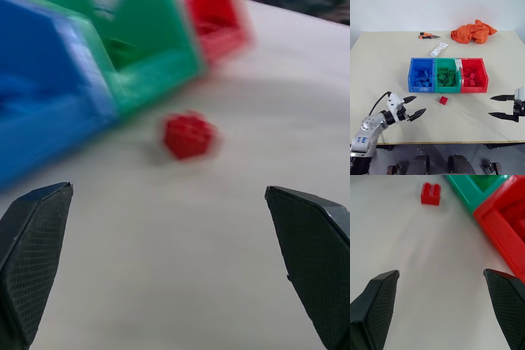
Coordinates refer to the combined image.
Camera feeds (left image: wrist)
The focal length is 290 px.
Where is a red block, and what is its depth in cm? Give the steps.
Pixel: (188, 135)
Endpoints: (162, 139), (217, 131)
Size in the image = √((217 - 162)² + (139 - 131)²) = 56 px
Physical size ≈ 4.0 cm
Distance = focal length · physical size / size in the image = 290 · 4.0 / 56 = 20.7 cm
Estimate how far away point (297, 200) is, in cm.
8.3
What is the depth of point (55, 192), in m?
0.09
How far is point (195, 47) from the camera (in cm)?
25.9
